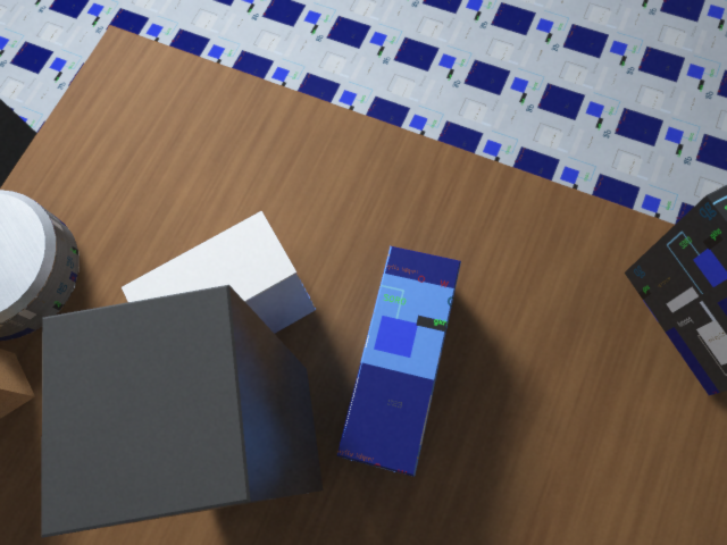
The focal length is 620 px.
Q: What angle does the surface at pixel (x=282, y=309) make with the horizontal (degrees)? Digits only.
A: 90
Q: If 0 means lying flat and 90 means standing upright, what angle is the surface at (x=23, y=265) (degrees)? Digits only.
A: 0
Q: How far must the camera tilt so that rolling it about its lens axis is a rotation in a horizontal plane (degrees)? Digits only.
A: 19
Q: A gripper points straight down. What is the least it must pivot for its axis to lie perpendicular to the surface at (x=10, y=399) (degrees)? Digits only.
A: 90
